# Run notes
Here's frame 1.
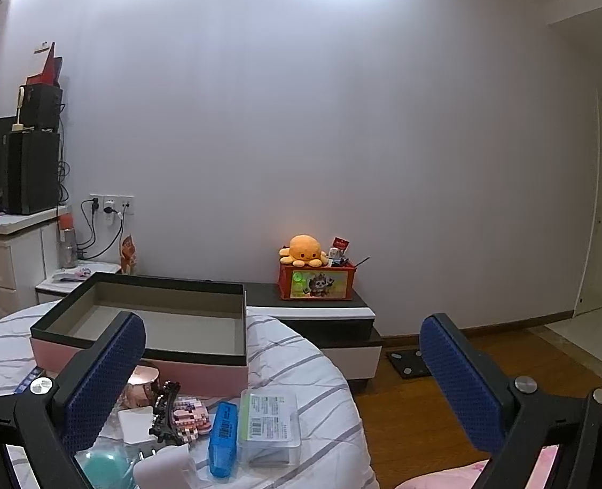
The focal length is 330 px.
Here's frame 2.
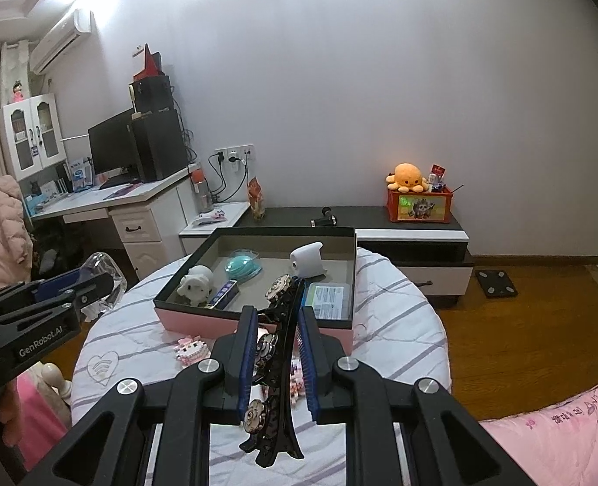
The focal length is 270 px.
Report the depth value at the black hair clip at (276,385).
10.0 centimetres

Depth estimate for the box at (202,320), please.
33.4 centimetres

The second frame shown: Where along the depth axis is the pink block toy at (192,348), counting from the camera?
30.8 centimetres

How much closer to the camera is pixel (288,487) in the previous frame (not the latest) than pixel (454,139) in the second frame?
99.1 centimetres

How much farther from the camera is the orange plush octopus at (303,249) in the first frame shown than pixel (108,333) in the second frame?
108.2 centimetres

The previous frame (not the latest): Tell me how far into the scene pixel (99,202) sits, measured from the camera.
139.2 centimetres

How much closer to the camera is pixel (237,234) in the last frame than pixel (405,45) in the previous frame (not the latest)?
95.8 centimetres

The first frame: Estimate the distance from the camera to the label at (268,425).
27.9 centimetres

